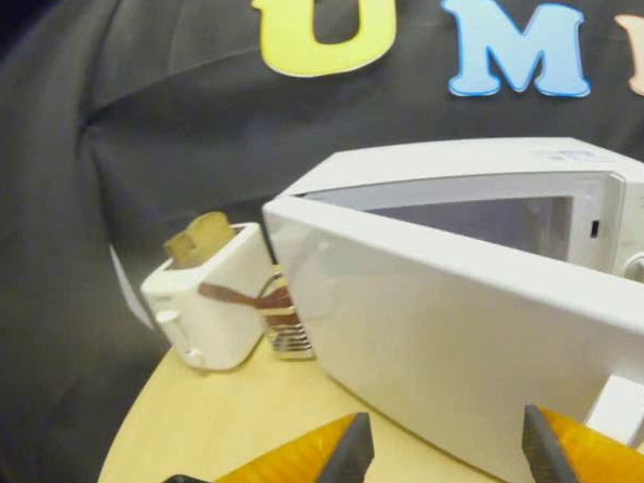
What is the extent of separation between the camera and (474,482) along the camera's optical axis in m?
0.232

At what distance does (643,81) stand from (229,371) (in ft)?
3.994

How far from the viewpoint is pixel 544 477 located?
7.3 cm

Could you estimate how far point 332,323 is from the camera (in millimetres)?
322

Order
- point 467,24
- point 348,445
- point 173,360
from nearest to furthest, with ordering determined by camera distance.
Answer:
point 348,445 < point 173,360 < point 467,24

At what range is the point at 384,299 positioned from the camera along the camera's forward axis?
22.8 cm

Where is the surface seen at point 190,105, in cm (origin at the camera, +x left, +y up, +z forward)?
(36.5, 38.2, 77.4)

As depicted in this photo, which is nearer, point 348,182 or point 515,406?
point 515,406

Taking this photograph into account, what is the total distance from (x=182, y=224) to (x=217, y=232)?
35.6 centimetres

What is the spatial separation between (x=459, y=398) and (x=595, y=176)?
28.4 centimetres

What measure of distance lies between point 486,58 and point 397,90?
0.240 m

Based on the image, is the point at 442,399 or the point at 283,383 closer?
the point at 442,399

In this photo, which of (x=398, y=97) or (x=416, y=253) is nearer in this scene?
(x=416, y=253)

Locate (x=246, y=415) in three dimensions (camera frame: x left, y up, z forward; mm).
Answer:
(120, -250, 402)

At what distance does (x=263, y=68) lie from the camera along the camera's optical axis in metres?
0.740

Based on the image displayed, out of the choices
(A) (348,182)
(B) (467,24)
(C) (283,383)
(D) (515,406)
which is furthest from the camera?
(B) (467,24)

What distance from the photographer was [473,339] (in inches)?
6.64

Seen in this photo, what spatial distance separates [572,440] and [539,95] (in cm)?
88.5

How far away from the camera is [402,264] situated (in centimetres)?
19.6

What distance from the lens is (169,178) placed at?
2.734ft

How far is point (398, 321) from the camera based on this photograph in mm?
224

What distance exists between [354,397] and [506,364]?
0.294 meters

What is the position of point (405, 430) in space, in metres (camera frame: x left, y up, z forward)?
(-0.078, -0.240, 0.326)
